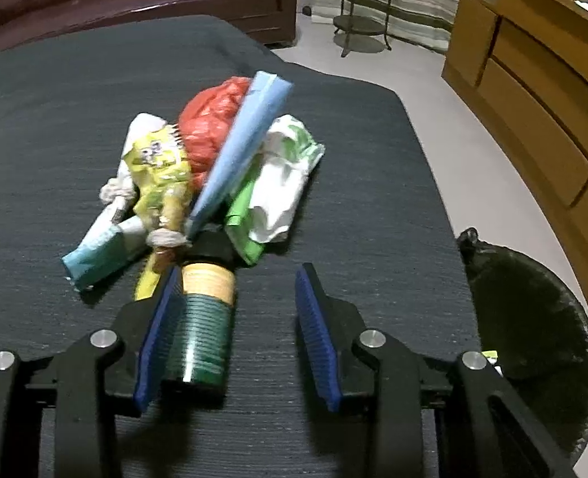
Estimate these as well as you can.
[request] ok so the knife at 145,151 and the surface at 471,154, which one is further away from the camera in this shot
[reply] Not visible.
